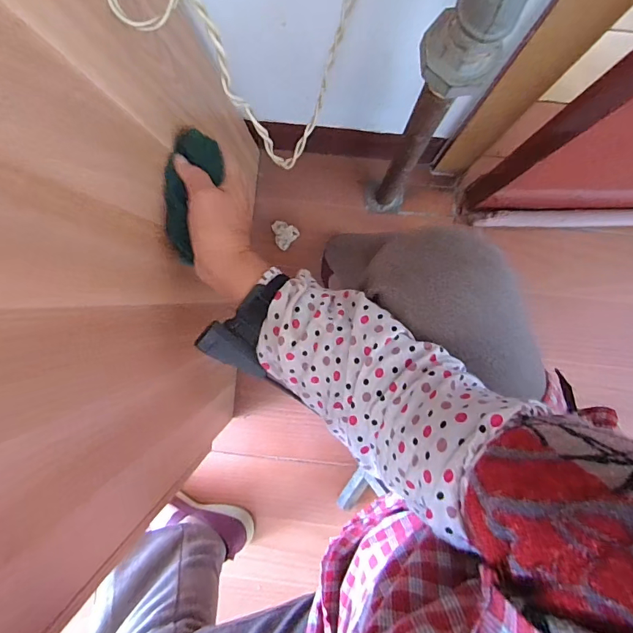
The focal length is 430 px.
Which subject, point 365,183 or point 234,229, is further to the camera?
point 365,183

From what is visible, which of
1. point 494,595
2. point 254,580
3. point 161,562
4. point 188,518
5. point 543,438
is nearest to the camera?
point 494,595

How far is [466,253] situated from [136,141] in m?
0.28

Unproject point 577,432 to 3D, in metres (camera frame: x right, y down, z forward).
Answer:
(0.141, 0.062, 0.229)

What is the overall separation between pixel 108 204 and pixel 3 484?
0.19 meters

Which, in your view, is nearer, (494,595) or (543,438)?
(494,595)

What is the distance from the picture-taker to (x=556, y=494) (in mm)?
192

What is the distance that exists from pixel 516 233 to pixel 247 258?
0.65 metres

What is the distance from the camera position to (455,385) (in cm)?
31.2

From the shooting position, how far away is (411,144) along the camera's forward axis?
1.583 ft

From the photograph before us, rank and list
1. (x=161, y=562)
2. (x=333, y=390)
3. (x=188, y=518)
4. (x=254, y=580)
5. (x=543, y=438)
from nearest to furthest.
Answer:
(x=543, y=438) → (x=333, y=390) → (x=161, y=562) → (x=188, y=518) → (x=254, y=580)

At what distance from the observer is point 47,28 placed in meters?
0.24

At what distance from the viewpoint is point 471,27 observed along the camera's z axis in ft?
0.88

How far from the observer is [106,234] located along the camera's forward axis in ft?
1.03

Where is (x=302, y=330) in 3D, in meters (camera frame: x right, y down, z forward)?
(-0.012, 0.012, 0.366)

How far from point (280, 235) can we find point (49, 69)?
1.779 feet

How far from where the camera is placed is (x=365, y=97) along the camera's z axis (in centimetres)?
56.0

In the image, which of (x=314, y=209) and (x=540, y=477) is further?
(x=314, y=209)

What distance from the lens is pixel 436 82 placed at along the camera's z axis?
327mm

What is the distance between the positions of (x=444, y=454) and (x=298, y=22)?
0.52 metres

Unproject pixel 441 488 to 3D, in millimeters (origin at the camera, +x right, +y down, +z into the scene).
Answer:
(75, 103, 257)

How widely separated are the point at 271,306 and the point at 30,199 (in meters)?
0.18

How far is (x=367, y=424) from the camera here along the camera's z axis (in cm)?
34.5
